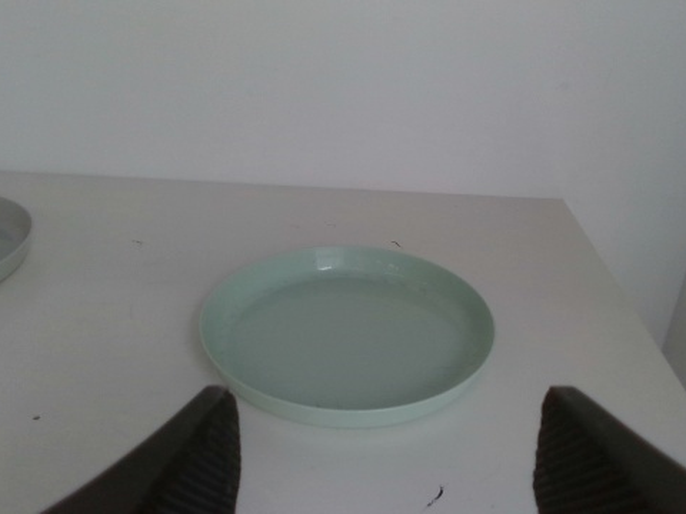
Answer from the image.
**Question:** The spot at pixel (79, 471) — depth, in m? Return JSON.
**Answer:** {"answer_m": 0.318}

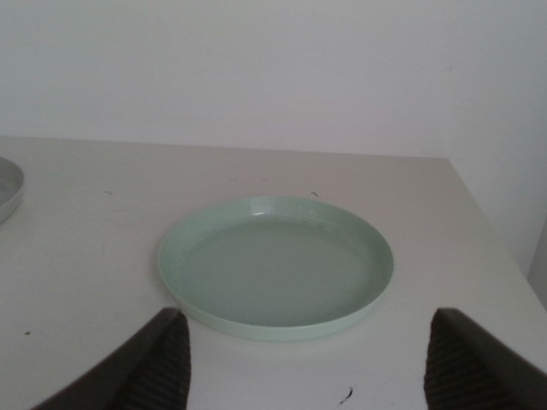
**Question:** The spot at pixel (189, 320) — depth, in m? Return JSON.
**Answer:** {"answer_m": 0.362}

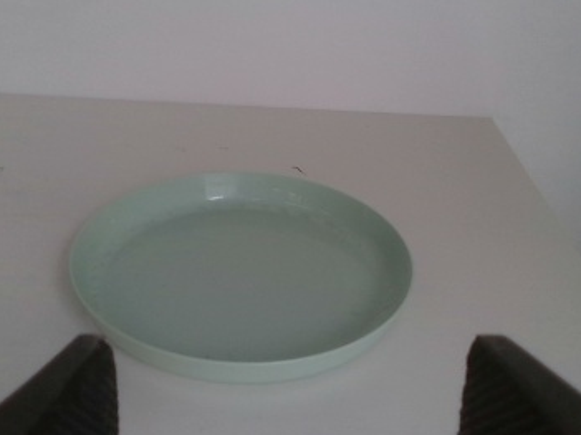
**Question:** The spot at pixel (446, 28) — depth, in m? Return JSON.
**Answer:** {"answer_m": 0.619}

